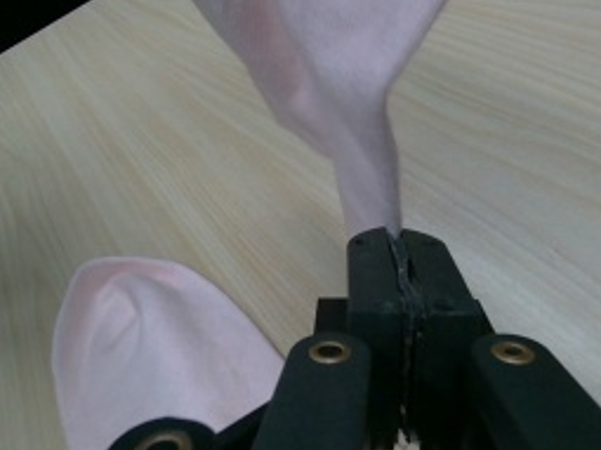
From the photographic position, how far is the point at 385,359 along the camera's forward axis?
0.078 meters

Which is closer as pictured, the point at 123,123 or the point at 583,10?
the point at 583,10

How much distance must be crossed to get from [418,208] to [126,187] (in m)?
0.158

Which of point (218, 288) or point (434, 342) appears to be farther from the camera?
point (218, 288)

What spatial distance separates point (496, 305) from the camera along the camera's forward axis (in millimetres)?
163

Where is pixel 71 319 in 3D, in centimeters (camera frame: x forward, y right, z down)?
(22.8, -9.7, 4.1)

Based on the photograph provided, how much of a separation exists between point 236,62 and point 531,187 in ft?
0.671

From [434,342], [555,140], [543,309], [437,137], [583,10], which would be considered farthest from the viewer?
[583,10]

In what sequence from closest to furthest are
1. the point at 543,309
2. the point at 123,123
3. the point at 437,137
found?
the point at 543,309
the point at 437,137
the point at 123,123

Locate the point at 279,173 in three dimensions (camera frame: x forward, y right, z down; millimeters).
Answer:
(243, -9, -24)

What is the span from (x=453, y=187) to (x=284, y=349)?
3.60 inches

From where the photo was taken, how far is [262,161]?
0.252 m

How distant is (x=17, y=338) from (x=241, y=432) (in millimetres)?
204

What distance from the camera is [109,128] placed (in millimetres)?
324

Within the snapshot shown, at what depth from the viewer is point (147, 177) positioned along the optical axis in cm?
27.7

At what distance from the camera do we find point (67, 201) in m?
0.289

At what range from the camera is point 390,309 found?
0.078 meters

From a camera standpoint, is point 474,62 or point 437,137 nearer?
point 437,137

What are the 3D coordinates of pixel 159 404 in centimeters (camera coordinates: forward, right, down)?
(18.5, -5.0, 6.4)

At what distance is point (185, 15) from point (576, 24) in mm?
274

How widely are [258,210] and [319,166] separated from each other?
35mm

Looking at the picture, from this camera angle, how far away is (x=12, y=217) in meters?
0.297

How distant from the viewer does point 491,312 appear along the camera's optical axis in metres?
0.162
